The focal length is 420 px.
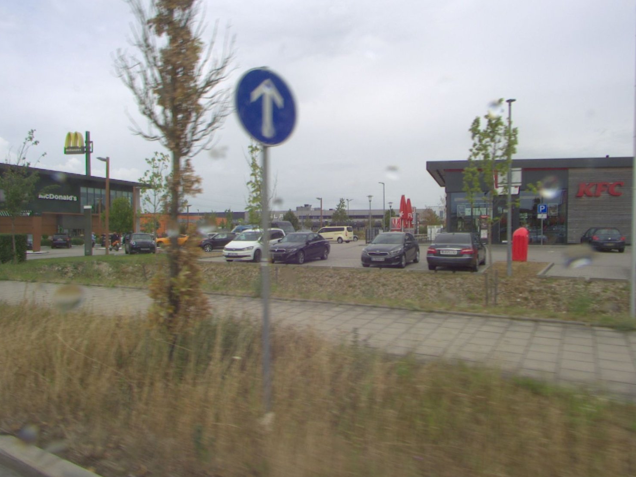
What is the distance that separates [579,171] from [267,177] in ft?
88.9

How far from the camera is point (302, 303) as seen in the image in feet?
27.8

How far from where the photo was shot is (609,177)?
99.7 ft

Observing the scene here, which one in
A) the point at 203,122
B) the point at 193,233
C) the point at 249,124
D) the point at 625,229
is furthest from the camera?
the point at 625,229

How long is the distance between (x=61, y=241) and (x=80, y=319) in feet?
154

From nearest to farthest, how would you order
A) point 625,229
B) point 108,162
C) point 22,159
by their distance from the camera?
point 22,159, point 108,162, point 625,229

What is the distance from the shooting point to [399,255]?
682 inches

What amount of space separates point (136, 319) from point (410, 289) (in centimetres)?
1041

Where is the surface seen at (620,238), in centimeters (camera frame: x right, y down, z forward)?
(1788, -1, 2491)

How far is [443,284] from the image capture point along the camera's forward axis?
14713 millimetres

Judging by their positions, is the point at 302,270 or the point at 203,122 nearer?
the point at 203,122

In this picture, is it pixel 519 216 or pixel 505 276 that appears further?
pixel 519 216

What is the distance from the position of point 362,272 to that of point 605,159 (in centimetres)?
2419

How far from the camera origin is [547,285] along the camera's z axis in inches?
529

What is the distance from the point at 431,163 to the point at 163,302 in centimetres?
3286

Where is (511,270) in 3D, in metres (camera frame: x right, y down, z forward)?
(6.73, 1.07, 14.70)

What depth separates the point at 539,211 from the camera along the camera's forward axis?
30995 mm

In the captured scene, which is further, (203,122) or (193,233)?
(193,233)

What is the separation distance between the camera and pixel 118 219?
41.2m

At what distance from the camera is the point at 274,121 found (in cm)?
340

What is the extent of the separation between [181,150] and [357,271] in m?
13.3

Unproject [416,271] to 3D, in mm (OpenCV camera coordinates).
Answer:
(3757, 1229, 16208)

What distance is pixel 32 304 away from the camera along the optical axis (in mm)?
7909
